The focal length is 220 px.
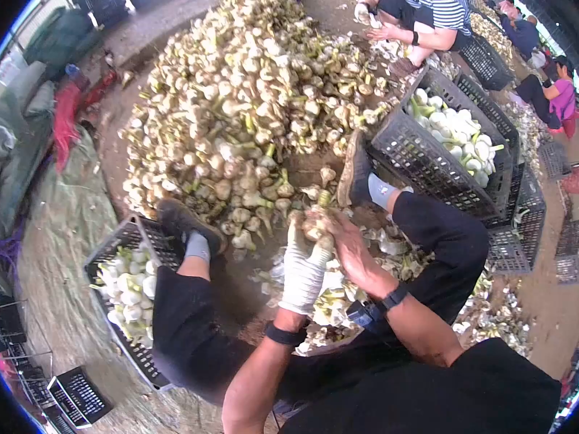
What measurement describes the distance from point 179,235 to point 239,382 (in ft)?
1.58

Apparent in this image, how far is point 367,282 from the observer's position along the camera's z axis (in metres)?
0.33

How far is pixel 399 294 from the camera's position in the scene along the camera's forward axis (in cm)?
31.5

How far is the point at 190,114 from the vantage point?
1.968 feet

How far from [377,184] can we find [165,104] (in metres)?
0.84

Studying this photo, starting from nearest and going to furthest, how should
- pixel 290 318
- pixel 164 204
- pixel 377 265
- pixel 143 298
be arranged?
pixel 290 318 → pixel 377 265 → pixel 143 298 → pixel 164 204

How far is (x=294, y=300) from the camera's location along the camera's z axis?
0.31m

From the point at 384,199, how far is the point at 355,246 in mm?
320

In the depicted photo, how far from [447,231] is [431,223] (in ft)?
0.15

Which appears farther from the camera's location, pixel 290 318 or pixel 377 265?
pixel 377 265

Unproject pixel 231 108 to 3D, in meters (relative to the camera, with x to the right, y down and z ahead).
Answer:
(-0.190, -0.347, 0.638)

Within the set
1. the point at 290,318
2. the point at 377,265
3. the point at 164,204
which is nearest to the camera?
the point at 290,318

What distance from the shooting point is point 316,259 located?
31.7cm

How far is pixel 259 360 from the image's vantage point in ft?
0.94

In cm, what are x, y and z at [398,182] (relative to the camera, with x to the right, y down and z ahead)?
(39.0, -12.3, 72.6)

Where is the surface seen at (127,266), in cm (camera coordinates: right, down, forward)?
(-45.8, 14.2, 49.3)

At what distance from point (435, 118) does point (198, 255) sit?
81.3cm

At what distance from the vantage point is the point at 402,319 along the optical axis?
0.31 metres

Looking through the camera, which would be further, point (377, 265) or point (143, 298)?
point (143, 298)

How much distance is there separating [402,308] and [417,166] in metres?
0.50

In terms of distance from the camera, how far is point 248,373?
27.5cm

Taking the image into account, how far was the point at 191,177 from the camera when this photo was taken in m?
0.68

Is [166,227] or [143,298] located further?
[166,227]
